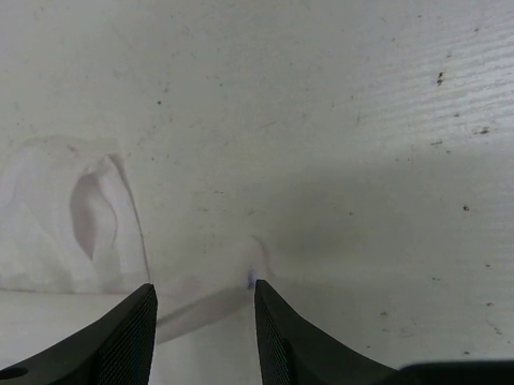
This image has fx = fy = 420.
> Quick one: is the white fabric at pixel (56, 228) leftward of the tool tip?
yes
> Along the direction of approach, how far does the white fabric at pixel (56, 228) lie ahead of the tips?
approx. 59 mm
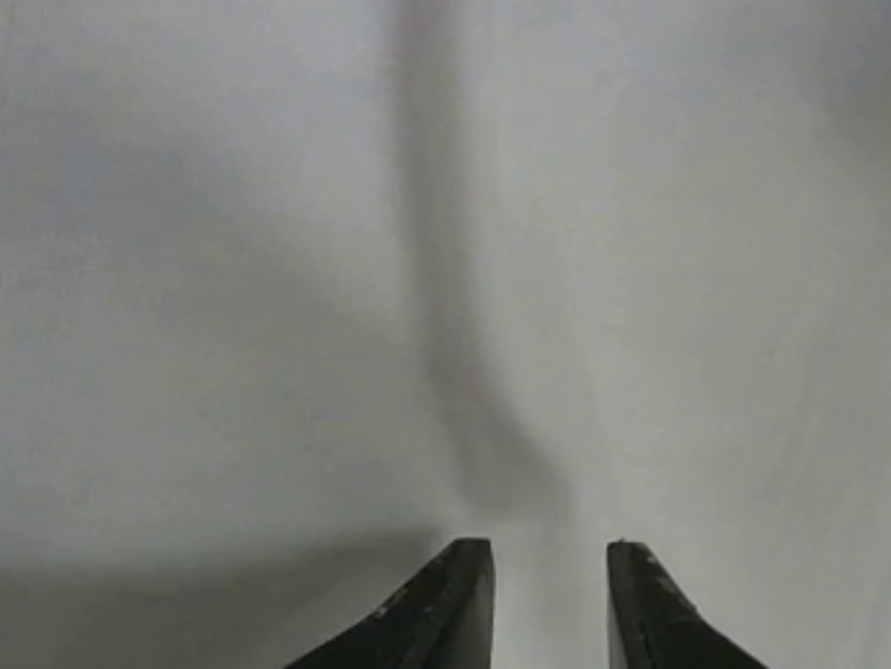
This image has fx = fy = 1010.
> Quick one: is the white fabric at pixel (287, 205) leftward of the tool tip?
yes
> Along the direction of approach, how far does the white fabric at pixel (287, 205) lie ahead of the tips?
approx. 21 mm
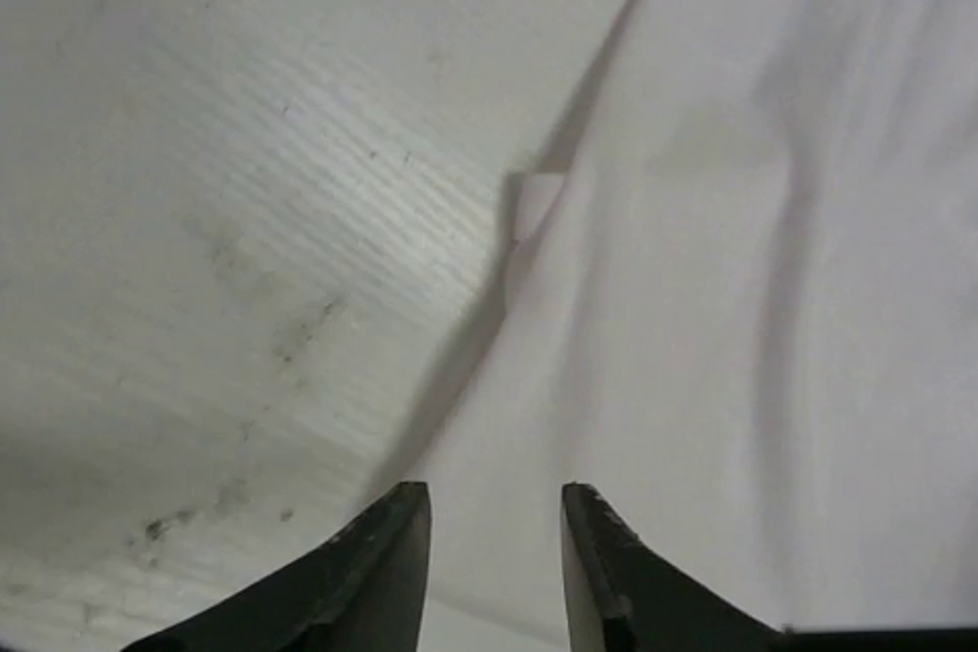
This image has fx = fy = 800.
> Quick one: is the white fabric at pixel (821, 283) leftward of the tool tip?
no
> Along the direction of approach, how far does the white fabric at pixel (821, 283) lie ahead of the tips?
approx. 113 mm
